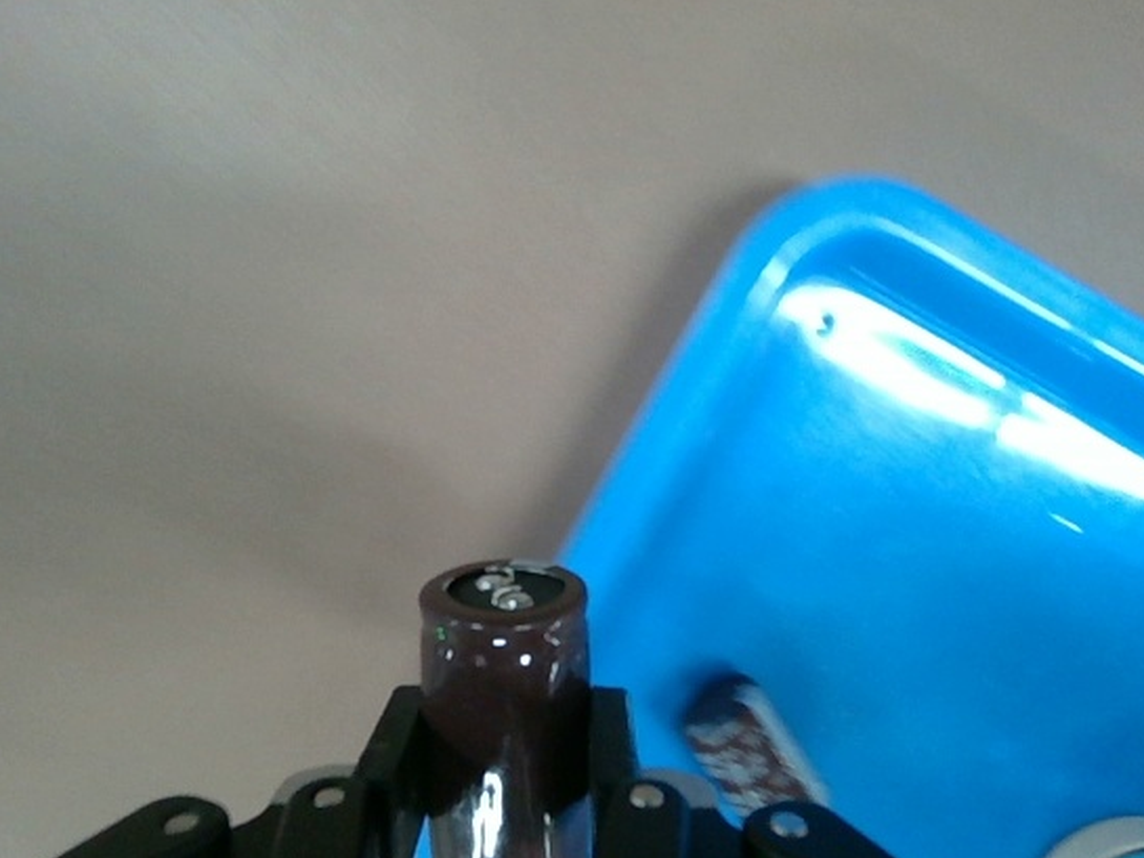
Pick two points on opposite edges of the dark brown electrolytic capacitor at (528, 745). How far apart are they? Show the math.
True size ≈ 2.7 cm
Opposite edges: (434, 747), (587, 744)
Apparent size = sqrt((587 - 434)^2 + (747 - 744)^2) = 153 px
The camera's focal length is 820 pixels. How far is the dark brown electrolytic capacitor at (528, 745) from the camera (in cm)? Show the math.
Distance = focal length * true size / apparent size = 820 * 2.7 / 153 = 14.5 cm
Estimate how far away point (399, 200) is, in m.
0.25
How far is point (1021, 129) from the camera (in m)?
0.24
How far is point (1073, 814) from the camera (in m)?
0.27
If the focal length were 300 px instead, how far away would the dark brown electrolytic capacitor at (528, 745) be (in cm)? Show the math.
Distance = focal length * true size / apparent size = 300 * 2.7 / 153 = 5.3 cm
